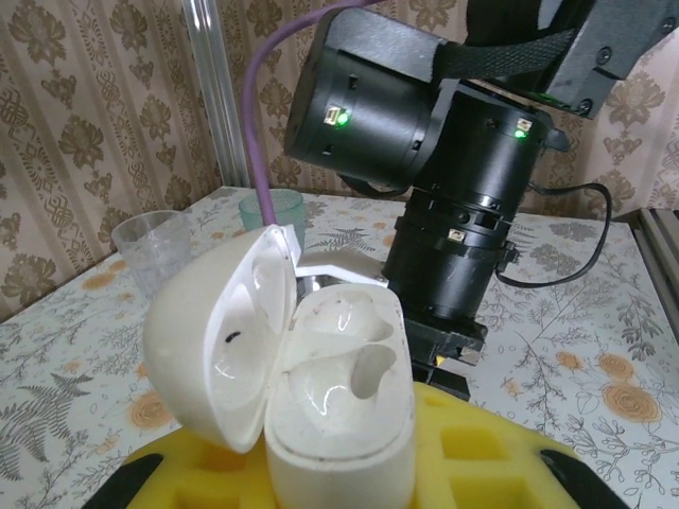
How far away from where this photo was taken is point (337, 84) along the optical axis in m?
0.17

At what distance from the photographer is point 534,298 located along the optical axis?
1.496ft

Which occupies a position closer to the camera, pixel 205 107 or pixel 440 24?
pixel 440 24

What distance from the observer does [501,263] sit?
215mm

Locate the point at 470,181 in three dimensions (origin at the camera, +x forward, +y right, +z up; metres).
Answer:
(0.194, 0.060, 0.034)

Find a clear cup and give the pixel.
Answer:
(155, 245)

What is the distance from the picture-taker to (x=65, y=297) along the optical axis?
52.4cm

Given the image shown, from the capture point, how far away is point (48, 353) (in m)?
0.43

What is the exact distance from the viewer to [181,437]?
0.07 metres

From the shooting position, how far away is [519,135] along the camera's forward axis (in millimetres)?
189

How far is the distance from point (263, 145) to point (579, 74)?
0.72 metres

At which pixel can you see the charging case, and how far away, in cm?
(340, 382), 6.1 cm

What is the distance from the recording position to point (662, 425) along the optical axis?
1.029ft

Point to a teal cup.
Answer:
(279, 209)

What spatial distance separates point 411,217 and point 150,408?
0.971 ft

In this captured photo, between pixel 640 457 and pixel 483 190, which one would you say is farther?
pixel 640 457

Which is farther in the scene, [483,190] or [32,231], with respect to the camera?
[32,231]

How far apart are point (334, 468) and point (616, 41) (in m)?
0.19

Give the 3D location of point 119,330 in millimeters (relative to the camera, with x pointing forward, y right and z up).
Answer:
(459, -250, -84)

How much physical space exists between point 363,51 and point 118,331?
0.42 metres
